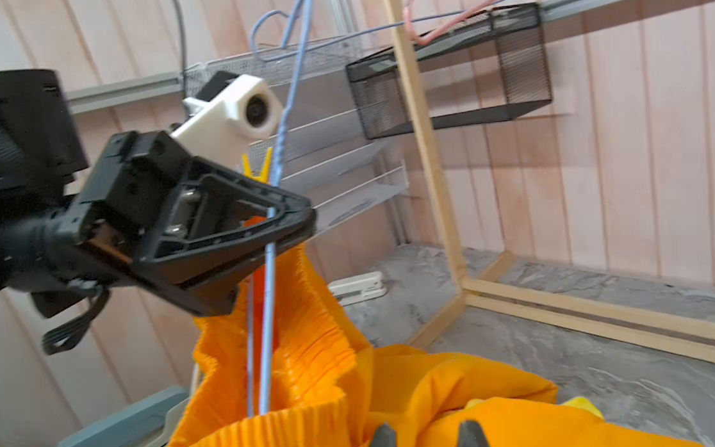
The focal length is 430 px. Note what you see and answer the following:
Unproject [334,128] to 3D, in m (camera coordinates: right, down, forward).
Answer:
(-0.036, -0.163, 0.797)

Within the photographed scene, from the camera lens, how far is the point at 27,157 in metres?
0.276

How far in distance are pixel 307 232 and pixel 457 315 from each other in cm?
45.7

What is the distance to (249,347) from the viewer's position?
0.913 ft

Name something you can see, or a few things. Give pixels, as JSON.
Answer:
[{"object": "blue hanger", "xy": [271, 303]}]

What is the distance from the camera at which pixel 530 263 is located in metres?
0.711

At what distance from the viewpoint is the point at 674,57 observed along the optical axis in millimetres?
471

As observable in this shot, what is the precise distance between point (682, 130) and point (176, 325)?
0.831 m

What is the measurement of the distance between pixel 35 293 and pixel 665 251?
69.1 centimetres

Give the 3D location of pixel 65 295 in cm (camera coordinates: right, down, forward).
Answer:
(-17.3, 4.0, 29.9)

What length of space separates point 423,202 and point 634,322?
55.7 cm

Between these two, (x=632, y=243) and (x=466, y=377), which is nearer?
(x=466, y=377)

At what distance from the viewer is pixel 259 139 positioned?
0.999 ft

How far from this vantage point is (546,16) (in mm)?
548

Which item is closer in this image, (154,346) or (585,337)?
(585,337)

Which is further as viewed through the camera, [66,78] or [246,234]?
[66,78]

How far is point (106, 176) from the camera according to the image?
24.3 centimetres

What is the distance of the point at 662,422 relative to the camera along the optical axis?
0.367 metres
